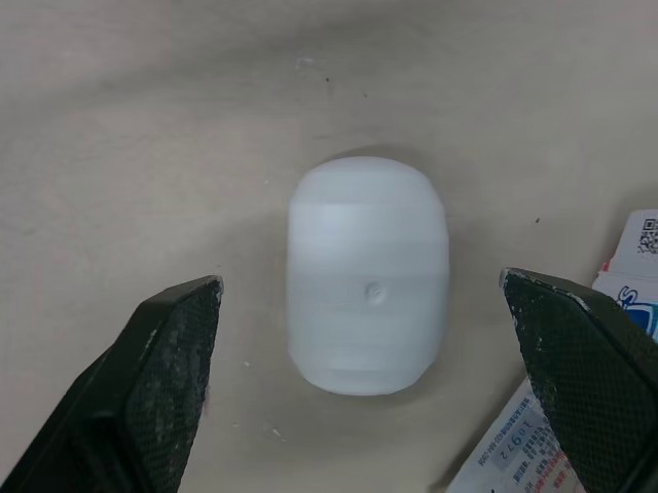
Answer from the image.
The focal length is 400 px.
How much distance separates the camera from the white lid seen at [367, 304]? Say it as you would aloud.
Nine centimetres
Between the white lid seen at [367, 304] and pixel [481, 236], what's the distance? Say it as you would aloud.
Four centimetres
Say which is nearer to the lens: pixel [500, 149] or pixel [546, 276].
Pixel [546, 276]
Find the depth of pixel [481, 236]. Say it as you would aloud.
Twelve centimetres
Depth to pixel [363, 310], please. Say it as you would aloud.
Nine centimetres
Is pixel [586, 29] more distant from the camera than 9 centimetres? (yes/no)
Yes
Report the depth value at pixel [126, 109]. Say it as you would aloud.
Eleven centimetres
How long would a straight line from pixel [363, 310] to pixel [546, 276] be? Say it as you would aloud.
Four centimetres
